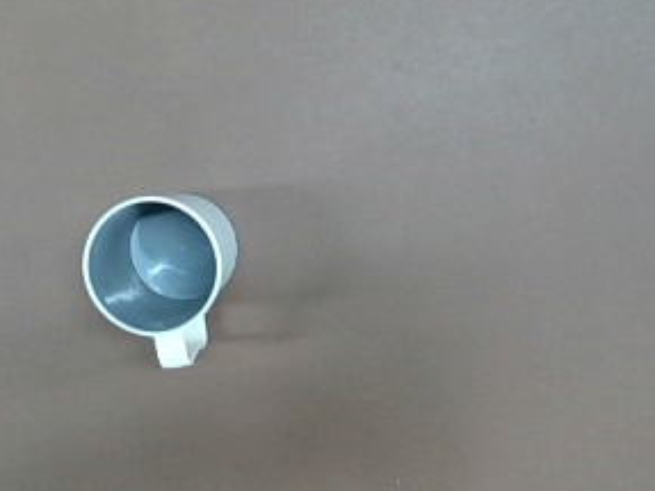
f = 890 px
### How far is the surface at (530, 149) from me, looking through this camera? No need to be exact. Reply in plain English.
The picture puts the surface at (530, 149) at a depth of 59 centimetres.

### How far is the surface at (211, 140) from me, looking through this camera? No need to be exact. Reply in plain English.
The picture puts the surface at (211, 140) at a depth of 60 centimetres.

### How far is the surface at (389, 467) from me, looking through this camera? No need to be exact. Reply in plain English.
The picture puts the surface at (389, 467) at a depth of 62 centimetres.

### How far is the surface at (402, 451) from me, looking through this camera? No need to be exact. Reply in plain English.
The picture puts the surface at (402, 451) at a depth of 62 centimetres.

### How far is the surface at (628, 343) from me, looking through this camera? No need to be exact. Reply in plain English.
The picture puts the surface at (628, 343) at a depth of 60 centimetres.

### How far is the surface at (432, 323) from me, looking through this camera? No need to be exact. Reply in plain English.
The picture puts the surface at (432, 323) at a depth of 61 centimetres.

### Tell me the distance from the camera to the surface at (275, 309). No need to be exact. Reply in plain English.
The z-distance from the camera to the surface at (275, 309) is 61 centimetres.

